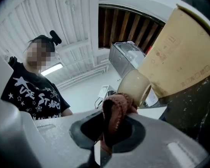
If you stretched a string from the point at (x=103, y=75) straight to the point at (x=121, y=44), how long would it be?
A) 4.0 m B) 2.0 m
B) 2.0 m

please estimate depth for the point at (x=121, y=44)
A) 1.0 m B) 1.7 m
A) 1.0 m

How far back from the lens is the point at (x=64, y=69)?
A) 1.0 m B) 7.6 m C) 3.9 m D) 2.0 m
D) 2.0 m

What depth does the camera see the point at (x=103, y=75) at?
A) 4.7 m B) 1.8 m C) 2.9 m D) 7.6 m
C) 2.9 m

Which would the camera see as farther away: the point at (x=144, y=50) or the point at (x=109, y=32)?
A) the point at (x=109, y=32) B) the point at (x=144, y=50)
B) the point at (x=144, y=50)

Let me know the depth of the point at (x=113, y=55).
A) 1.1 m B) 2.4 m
A) 1.1 m

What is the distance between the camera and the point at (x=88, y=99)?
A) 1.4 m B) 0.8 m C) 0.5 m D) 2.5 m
D) 2.5 m

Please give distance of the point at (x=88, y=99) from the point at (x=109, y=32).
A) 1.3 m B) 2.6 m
B) 2.6 m

